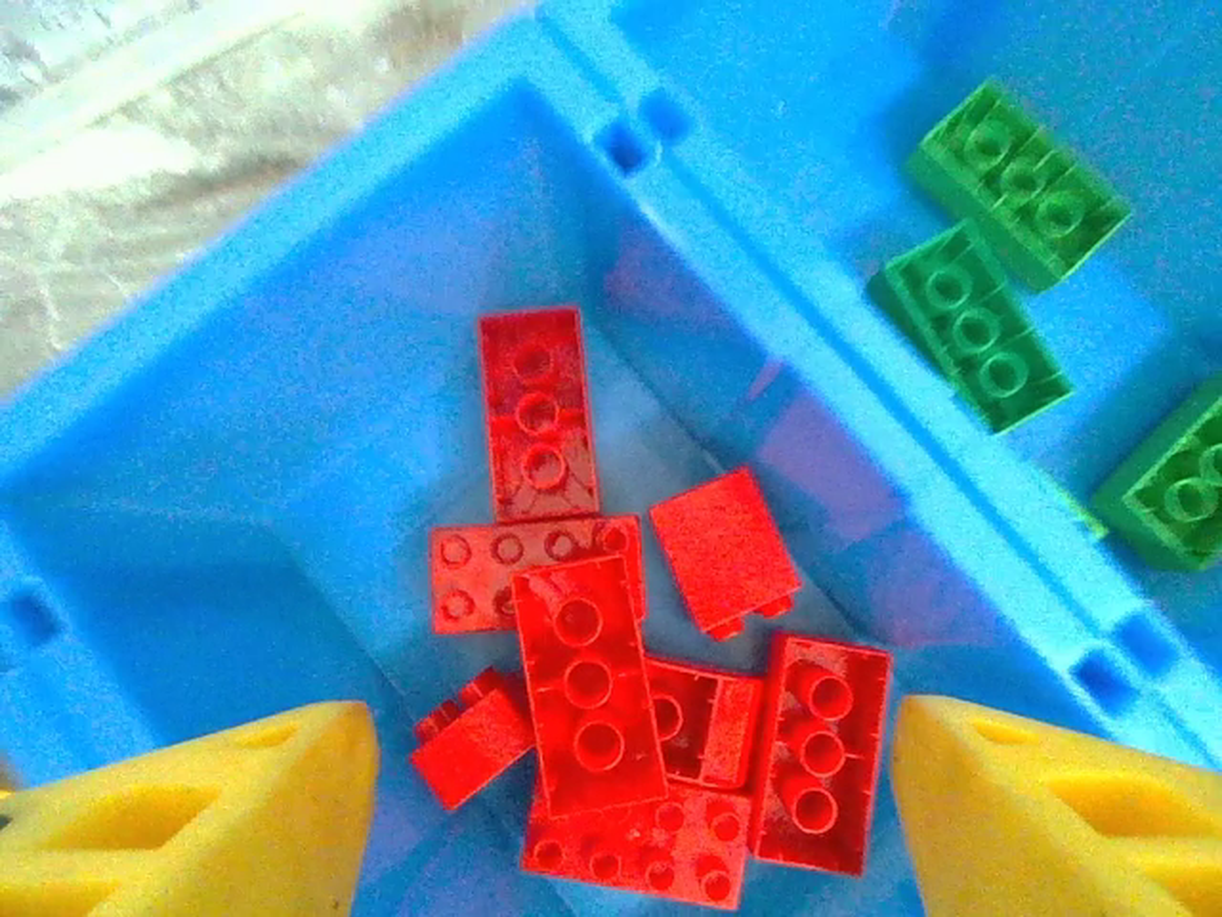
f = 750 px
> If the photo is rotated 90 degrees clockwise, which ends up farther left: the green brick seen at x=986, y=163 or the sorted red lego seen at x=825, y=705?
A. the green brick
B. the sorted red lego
B.
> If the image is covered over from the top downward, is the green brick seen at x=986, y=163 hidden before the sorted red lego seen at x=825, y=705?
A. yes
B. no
A.
